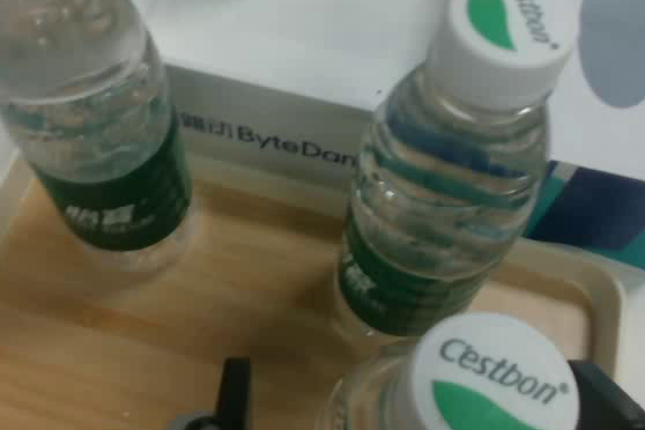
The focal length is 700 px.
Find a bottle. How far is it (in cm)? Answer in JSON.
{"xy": [74, 73], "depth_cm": 21.4}
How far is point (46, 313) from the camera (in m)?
0.336
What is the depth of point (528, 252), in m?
0.339
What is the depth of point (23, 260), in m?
0.347
